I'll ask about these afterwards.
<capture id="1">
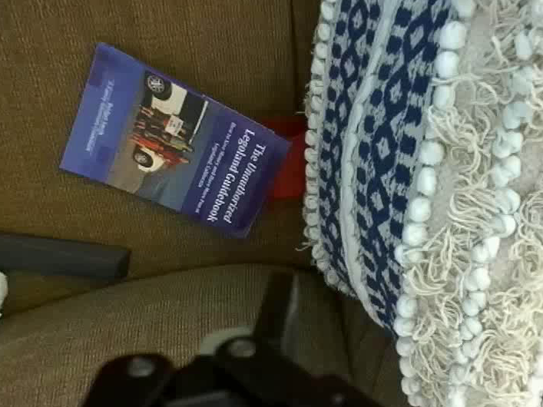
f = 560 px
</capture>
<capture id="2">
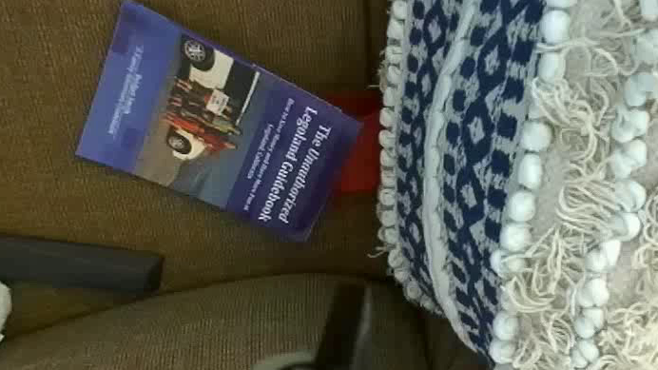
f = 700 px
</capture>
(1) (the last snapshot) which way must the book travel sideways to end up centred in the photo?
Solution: Right
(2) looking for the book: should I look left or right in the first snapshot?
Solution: Left
